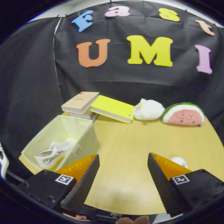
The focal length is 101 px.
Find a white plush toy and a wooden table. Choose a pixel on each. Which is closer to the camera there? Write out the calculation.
White plush toy: pixel (148, 109), depth ~ 57.2 cm
Wooden table: pixel (140, 146), depth ~ 43.7 cm
Depths: 43.7 < 57.2
Answer: wooden table
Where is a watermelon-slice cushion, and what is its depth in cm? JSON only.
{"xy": [183, 114], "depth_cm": 50.9}
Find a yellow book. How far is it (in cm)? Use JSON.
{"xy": [113, 109], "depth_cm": 59.3}
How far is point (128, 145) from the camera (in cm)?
44.3
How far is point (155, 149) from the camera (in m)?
0.414
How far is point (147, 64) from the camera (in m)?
0.681
